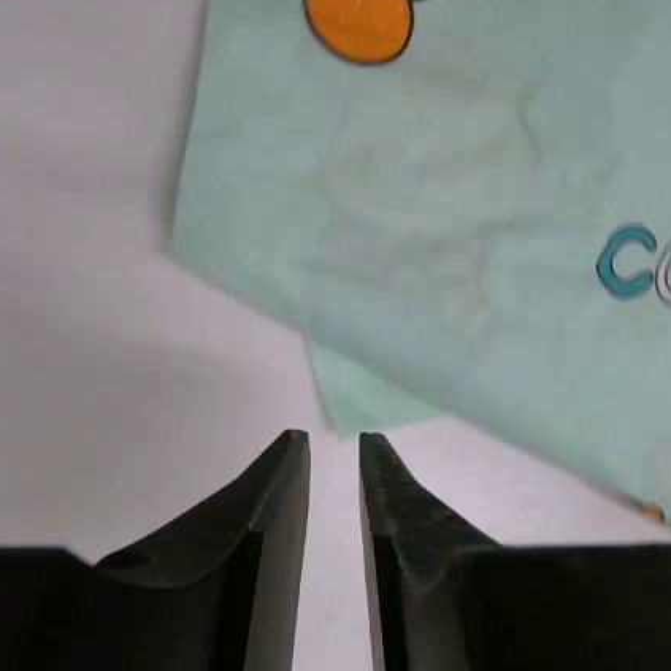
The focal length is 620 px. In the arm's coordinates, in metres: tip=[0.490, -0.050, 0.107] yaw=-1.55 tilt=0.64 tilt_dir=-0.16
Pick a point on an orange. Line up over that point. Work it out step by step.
Orange: pixel (359, 18)
Going straight down, the gripper lands at: (310, 362)
Gap right in the image ≈ 0.018 m
Gap up in the image ≈ 0.113 m
Image right, in the arm's axes = (cos(yaw), sin(yaw)) = (cos(-1.55), sin(-1.55)) = (0.021, -1.000)
Image up, in the arm's axes = (-sin(yaw), cos(yaw)) = (1.000, 0.021)
Move = gap right * image right + gap up * image up = 0.018 * (0.021, -1.000) + 0.113 * (1.000, 0.021) = (0.113, -0.016) m
Target = tip + move = (0.490, -0.050) + (0.113, -0.016) = (0.603, -0.066) m
Length of the move = sqrt(0.113^2 + (-0.016)^2) = 0.114 m
Lined up already (within 0.02 m)? 0.114 >= 0.02, so no
